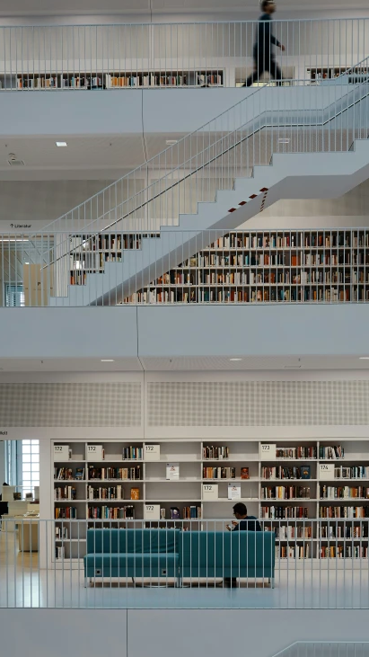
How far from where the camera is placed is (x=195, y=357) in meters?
9.41

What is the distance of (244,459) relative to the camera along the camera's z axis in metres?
11.6

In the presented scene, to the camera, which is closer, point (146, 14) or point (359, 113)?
point (359, 113)

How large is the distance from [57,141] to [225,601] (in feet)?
21.7

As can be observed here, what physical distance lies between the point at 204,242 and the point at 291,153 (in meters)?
1.56

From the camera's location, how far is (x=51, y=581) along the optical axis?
9.70 metres

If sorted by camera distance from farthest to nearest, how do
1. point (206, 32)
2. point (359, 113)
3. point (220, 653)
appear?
point (206, 32) > point (359, 113) > point (220, 653)

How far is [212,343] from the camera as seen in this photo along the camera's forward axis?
9.29m

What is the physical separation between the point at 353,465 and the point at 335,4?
24.2 feet

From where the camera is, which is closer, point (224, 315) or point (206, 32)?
point (224, 315)

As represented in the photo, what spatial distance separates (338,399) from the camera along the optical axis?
11.6 meters

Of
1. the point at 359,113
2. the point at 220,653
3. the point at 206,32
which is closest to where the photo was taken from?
the point at 220,653

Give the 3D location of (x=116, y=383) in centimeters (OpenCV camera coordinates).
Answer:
(-105, 84, 1174)

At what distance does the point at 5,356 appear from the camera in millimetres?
9345

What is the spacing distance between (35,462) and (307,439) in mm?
8024

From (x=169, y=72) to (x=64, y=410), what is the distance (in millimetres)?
5649

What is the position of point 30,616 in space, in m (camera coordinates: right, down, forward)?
(-1.71, 3.21, 8.51)

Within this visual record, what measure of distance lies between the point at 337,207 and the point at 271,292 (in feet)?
5.83

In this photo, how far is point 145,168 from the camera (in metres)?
12.1

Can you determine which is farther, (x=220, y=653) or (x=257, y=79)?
(x=257, y=79)

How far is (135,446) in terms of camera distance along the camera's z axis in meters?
11.8

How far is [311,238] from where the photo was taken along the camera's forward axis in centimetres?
1179

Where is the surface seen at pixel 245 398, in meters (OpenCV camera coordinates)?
(0.94, 1.07, 11.67)
